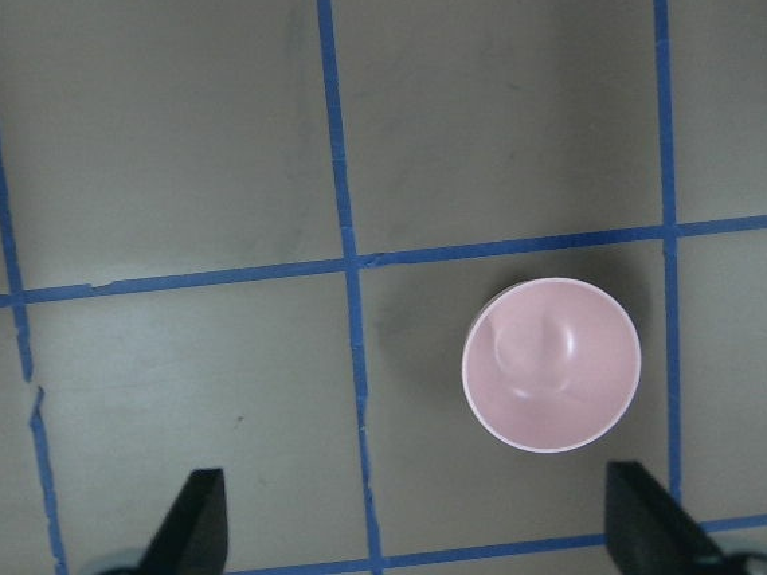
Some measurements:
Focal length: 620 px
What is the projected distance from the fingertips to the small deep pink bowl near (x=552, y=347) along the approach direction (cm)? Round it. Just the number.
31

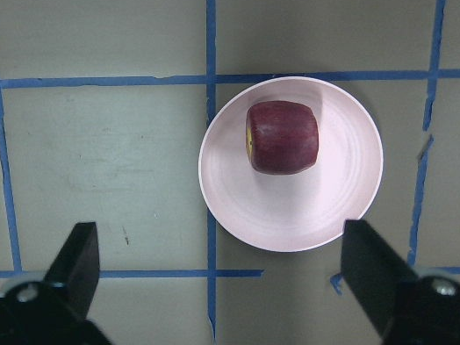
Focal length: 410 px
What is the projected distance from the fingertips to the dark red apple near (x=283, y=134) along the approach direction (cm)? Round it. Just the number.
23

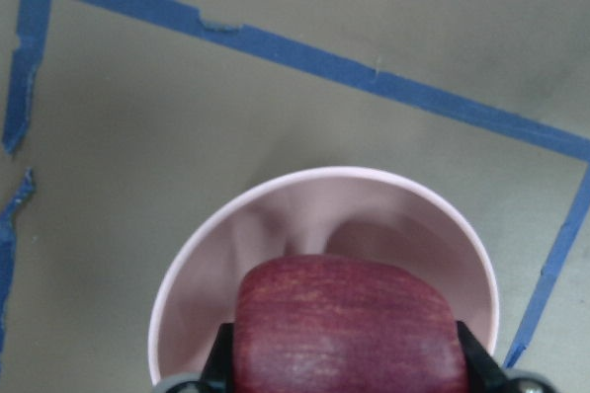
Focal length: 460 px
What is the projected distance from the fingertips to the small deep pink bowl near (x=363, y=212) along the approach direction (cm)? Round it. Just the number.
5

